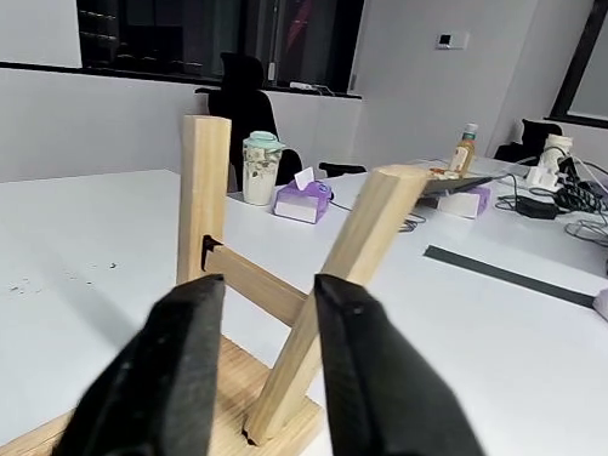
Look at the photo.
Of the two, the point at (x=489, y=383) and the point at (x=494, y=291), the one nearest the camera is the point at (x=489, y=383).
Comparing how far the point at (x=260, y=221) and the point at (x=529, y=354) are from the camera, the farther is the point at (x=260, y=221).
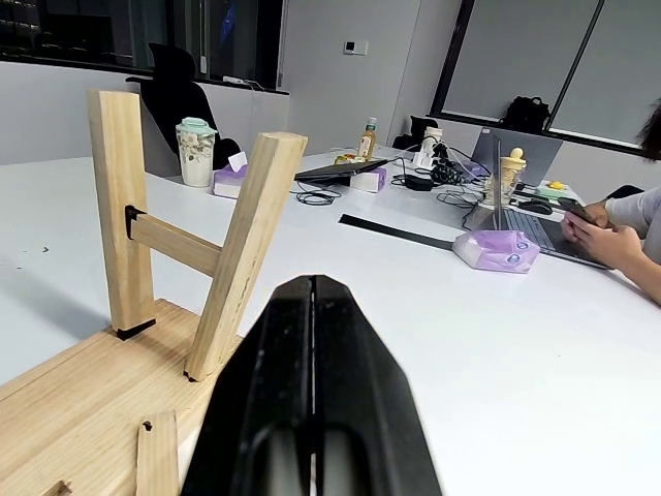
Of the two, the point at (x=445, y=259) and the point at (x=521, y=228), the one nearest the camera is the point at (x=445, y=259).
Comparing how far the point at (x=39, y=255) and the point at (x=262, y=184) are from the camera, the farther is the point at (x=39, y=255).
